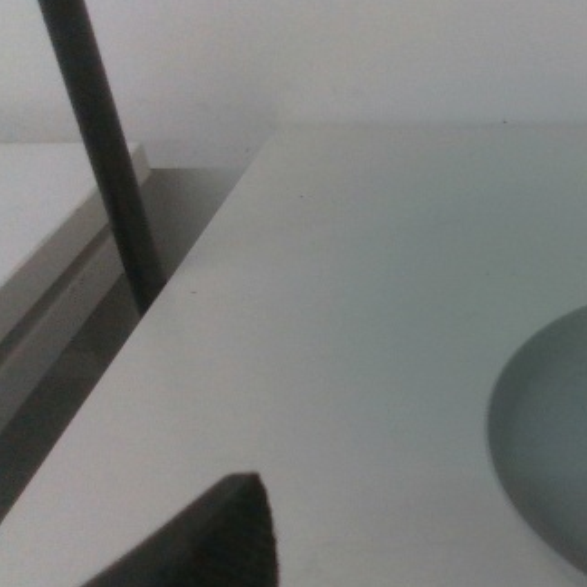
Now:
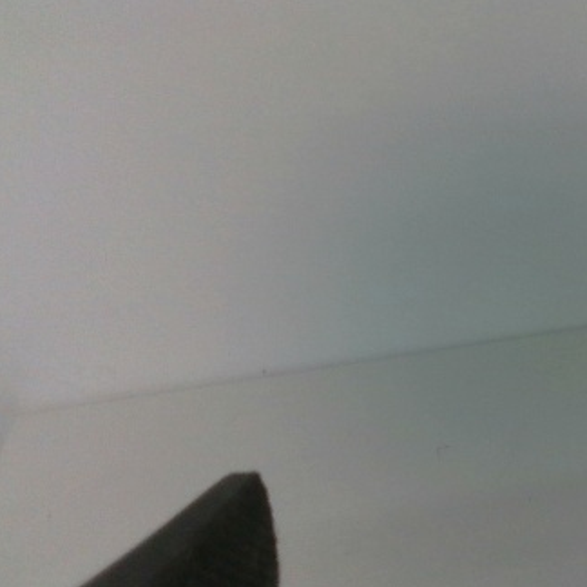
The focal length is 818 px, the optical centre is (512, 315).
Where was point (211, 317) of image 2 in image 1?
[463, 50]
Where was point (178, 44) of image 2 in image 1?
out of view
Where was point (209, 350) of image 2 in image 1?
[456, 88]
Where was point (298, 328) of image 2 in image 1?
[545, 76]
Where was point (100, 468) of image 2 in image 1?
[346, 170]
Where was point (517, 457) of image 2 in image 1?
out of view
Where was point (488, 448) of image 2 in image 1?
out of view
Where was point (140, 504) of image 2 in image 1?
[380, 198]
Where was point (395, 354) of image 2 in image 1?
out of view
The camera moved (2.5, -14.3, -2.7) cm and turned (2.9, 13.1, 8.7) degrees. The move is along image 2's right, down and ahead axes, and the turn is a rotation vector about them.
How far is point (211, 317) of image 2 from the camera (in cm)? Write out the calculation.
Match in image 1: (463, 50)
Lens distortion: small
With the camera's turn undone = (463, 50) rotated by (-2.9, -13.1, -8.7) degrees = (234, 109)
Shift in y = 109 - 317 = -208 px
Pixels from centre = 109 - 315 = -206 px
Depth = (focal length * move down - pixels from centre * move ahead) / shift = (818 * (-14.3) - (-206) * (-2.7)) / (-208) = (-11697.4 - 556.2) / (-208) = -12253.6 / (-208) = 58.9 cm
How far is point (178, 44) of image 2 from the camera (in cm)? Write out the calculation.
Match in image 1: out of view, so can't triangulate
Estimated depth: about 50.9 cm
